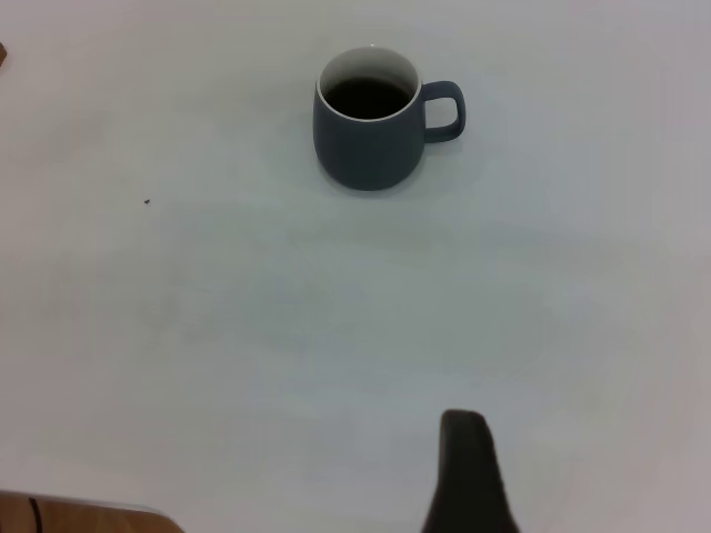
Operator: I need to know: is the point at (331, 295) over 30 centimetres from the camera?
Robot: yes
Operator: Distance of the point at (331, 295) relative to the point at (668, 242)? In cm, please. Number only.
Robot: 27.8
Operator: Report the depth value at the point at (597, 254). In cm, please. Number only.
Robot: 54.9
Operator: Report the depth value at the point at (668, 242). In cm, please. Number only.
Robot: 55.6
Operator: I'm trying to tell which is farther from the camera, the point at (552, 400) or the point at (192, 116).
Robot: point at (192, 116)
